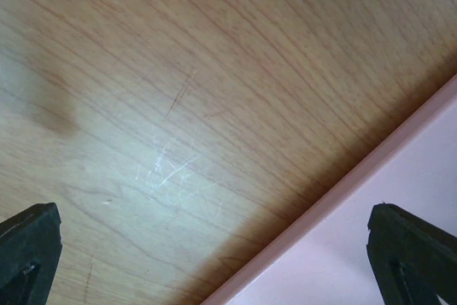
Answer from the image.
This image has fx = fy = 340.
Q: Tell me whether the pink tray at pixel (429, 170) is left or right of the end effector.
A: Right.
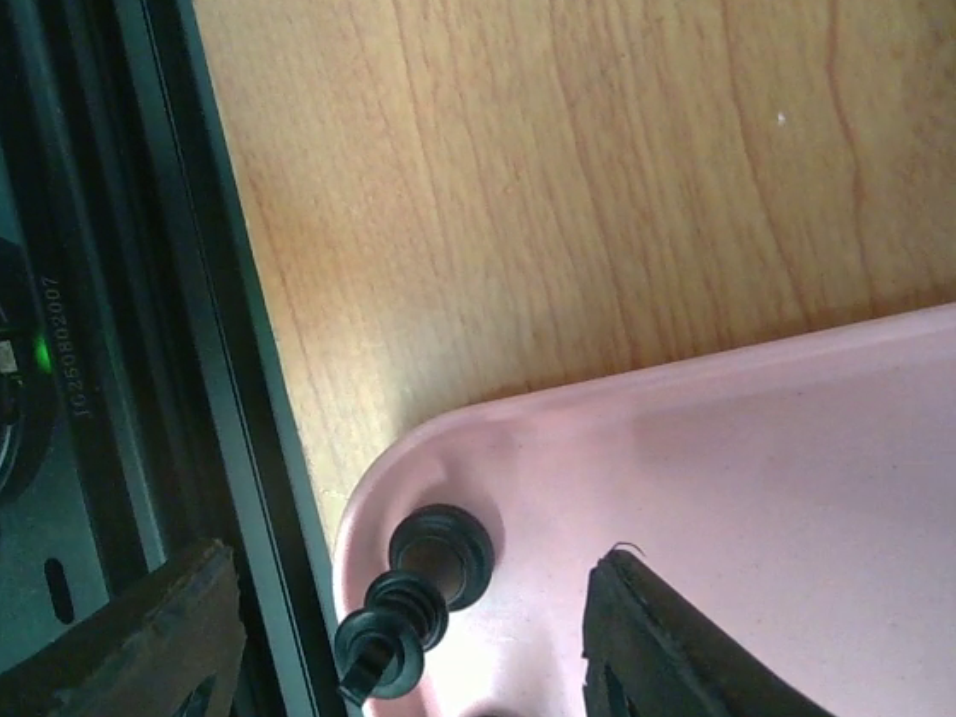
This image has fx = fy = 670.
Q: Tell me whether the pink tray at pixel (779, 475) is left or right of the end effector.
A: Right.
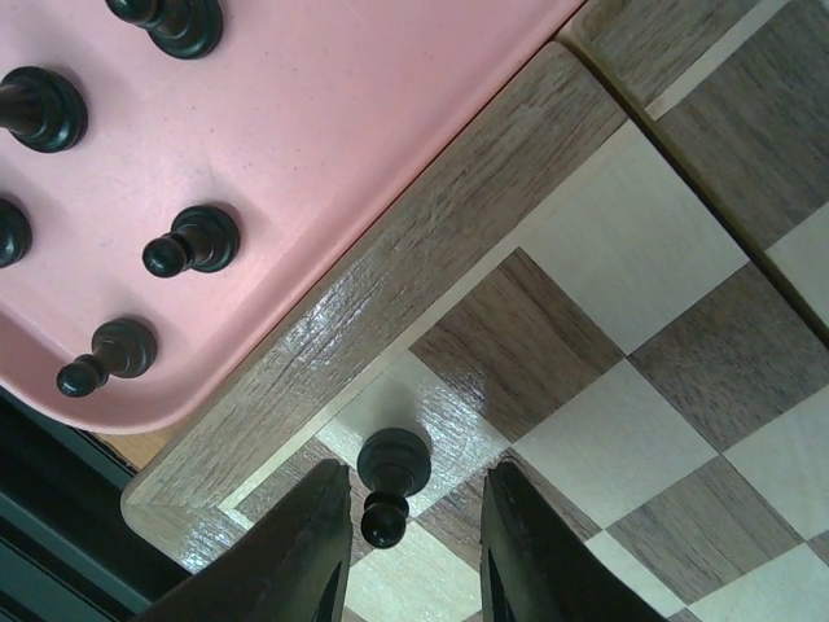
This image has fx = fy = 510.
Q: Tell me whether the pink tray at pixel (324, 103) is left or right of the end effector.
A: Left.
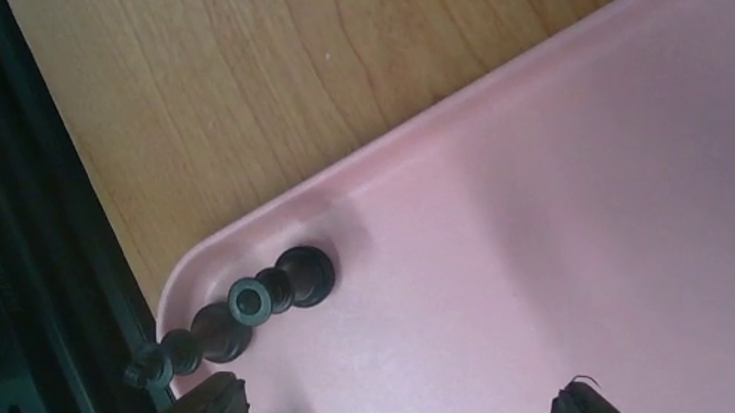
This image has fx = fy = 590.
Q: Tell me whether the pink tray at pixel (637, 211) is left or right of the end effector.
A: Right.
